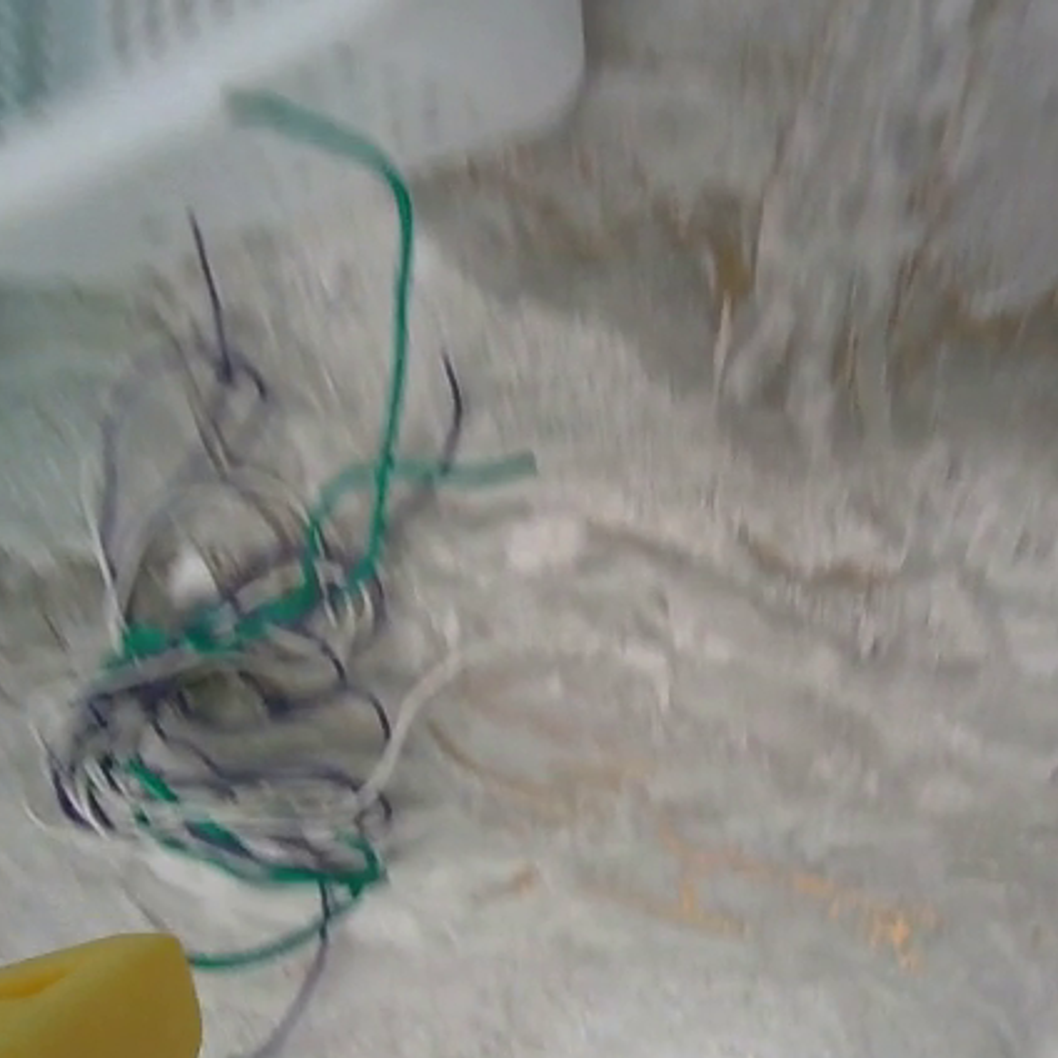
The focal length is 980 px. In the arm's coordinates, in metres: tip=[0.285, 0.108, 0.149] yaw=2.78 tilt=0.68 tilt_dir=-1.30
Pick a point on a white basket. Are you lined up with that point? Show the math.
White basket: pixel (46, 138)
Going straight down, the gripper lands at: (933, 806)
Offset right in the picture: about -0.140 m
Offset up in the picture: about 0.134 m
Picture right, in the arm's axes = (cos(yaw), sin(yaw)) = (cos(2.78), sin(2.78)) = (-0.935, 0.354)
Picture up, in the arm's axes = (-sin(yaw), cos(yaw)) = (-0.354, -0.935)
Move = offset right * picture right + offset up * picture up = -0.140 * (-0.935, 0.354) + 0.134 * (-0.354, -0.935) = (0.083, -0.175) m
New position = tip + move = (0.285, 0.108) + (0.083, -0.175) = (0.368, -0.067) m
Distance to move = sqrt(0.083^2 + (-0.175)^2) = 0.194 m
Lined up (within 0.02 m)? 0.194 >= 0.02, so no
